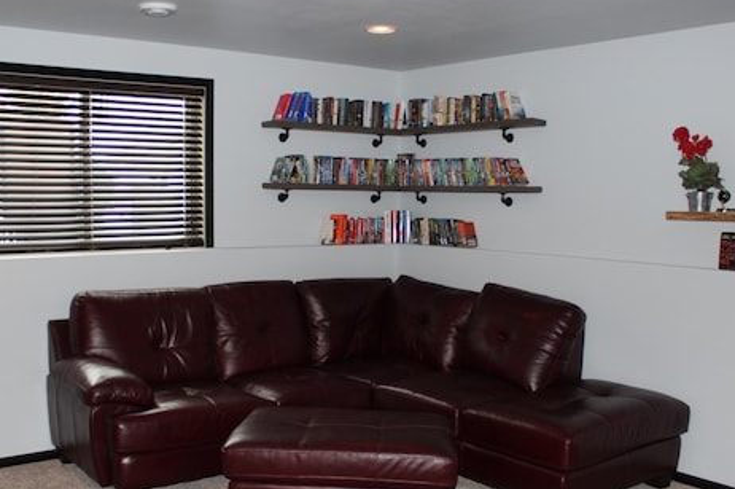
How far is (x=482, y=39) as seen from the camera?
4.56m

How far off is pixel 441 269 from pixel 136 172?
7.03ft

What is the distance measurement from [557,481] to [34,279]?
2.89 metres

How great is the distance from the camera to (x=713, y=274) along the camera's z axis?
4.09 metres

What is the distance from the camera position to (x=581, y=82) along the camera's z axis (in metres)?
4.76

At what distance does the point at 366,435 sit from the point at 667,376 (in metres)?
1.84

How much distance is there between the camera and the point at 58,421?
4091 mm

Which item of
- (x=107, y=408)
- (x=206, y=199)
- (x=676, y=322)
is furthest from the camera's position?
(x=206, y=199)

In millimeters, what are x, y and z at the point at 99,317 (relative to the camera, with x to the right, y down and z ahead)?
(-1422, 388, 4175)

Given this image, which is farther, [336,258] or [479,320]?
[336,258]

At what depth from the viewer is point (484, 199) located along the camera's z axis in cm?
537

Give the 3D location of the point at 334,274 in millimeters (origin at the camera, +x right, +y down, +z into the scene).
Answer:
(-229, 212, 5589)

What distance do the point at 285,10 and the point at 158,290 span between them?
1717mm

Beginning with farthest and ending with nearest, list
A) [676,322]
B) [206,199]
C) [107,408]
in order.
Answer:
[206,199] > [676,322] > [107,408]

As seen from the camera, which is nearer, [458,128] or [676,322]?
[676,322]

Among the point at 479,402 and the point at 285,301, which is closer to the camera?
the point at 479,402

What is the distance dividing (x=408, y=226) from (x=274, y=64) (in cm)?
150

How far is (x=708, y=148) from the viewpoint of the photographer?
411 cm

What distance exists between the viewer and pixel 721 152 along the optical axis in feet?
13.6

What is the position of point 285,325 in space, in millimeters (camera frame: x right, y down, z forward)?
(-491, 486, 4759)

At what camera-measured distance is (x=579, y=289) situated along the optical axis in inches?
185

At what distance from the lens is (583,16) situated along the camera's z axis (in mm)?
3961

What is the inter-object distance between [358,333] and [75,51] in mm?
2342
